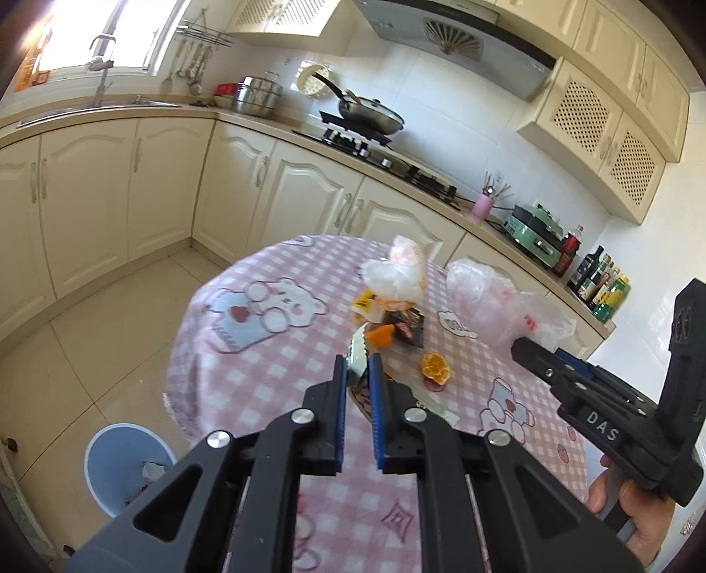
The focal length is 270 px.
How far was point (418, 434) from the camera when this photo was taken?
0.232 ft

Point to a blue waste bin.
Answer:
[113,463]

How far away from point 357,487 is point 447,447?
0.13 m

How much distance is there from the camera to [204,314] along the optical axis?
22.8cm

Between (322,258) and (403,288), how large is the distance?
0.15m

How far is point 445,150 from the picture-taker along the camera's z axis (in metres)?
1.24

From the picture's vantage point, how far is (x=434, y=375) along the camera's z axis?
0.27 meters

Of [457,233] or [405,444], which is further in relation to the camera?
[457,233]

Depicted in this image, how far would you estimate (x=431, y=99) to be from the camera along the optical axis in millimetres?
1137

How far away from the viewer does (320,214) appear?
102.0 centimetres

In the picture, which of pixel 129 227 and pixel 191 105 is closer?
pixel 129 227

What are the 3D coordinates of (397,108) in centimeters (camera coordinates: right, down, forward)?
(22.9, -101.3, 121.2)

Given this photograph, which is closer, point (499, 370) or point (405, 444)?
point (405, 444)

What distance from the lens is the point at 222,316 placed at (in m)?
0.22

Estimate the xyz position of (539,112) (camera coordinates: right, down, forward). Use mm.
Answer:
(780, -776, 756)

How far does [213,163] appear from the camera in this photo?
107.2cm

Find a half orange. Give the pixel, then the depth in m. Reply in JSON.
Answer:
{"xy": [435, 368], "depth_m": 0.275}

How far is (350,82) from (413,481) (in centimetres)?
171.8

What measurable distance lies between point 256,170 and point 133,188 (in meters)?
0.56
